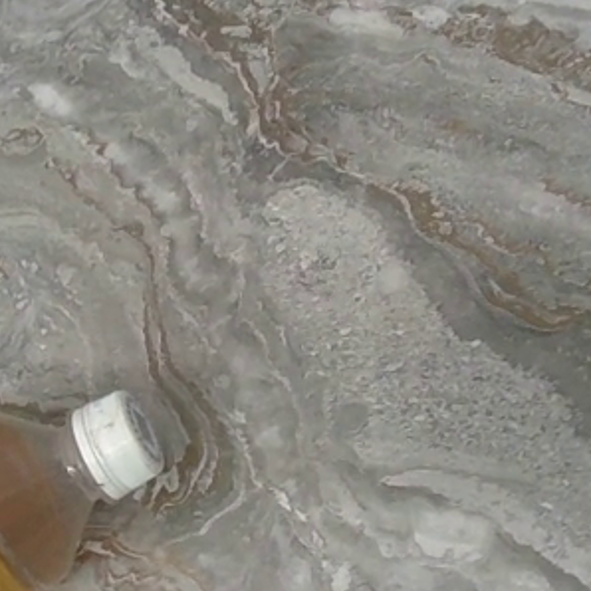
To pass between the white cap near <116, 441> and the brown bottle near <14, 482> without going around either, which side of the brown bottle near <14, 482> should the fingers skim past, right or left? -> Right
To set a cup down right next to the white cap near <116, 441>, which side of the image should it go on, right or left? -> Left
